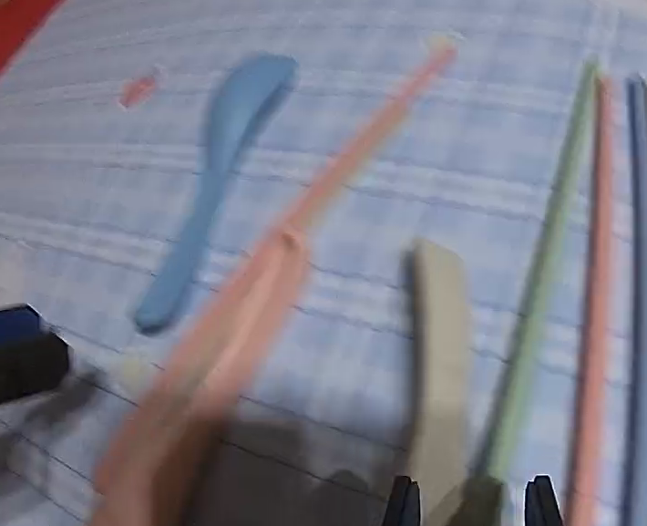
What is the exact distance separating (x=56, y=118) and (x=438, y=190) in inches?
10.70

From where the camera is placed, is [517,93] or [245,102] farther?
[245,102]

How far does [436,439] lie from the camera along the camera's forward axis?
0.151 meters

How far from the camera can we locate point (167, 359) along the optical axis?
0.203m

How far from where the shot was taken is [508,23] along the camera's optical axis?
9.22 inches

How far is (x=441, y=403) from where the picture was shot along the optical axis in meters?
0.157

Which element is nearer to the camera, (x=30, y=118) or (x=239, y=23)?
(x=239, y=23)

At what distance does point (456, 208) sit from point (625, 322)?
0.070m

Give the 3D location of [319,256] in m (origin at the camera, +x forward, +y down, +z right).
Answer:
(0.200, -0.002, -0.002)

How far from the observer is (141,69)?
0.320 meters

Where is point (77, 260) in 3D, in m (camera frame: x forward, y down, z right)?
(0.251, -0.005, -0.119)

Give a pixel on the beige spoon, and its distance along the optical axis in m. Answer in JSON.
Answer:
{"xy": [439, 335], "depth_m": 0.167}

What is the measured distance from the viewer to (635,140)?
179mm

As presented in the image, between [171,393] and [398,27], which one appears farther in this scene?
[398,27]

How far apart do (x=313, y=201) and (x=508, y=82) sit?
0.093m

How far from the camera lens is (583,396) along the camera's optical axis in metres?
0.143

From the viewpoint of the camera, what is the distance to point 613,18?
0.217 m

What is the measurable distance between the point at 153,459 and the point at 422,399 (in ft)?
0.304
